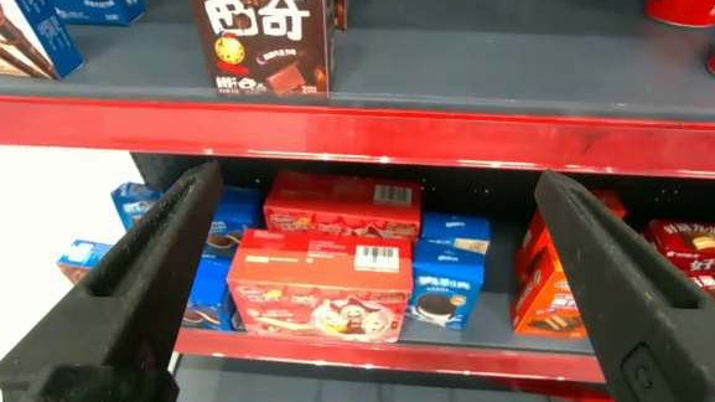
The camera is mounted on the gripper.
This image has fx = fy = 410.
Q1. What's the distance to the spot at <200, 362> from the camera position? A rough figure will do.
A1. about 97 cm

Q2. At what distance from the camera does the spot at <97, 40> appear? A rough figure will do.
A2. about 36 cm

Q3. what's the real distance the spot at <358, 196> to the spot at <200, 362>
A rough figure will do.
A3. about 67 cm

